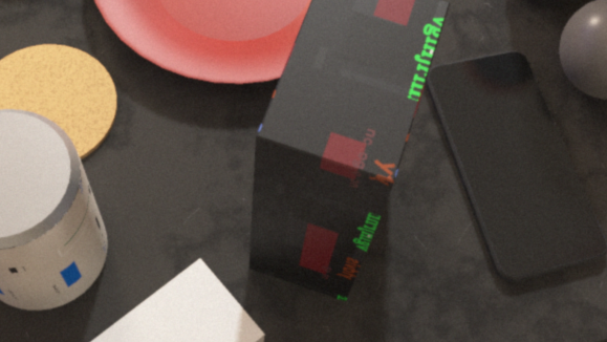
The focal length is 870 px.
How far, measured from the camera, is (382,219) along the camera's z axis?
0.539m

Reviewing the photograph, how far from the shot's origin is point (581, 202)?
545mm

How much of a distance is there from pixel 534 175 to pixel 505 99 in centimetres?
5.7

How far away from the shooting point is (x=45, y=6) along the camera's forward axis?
587 mm

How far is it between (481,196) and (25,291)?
0.275m

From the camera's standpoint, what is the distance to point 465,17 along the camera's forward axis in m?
0.609

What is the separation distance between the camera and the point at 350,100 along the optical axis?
0.374m

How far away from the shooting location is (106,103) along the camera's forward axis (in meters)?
0.555

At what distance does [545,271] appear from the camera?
52.5 centimetres

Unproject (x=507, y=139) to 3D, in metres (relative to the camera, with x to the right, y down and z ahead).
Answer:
(0.132, -0.021, 0.561)

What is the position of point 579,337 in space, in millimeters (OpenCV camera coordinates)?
(164, 99, 517)

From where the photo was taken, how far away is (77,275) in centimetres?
47.6
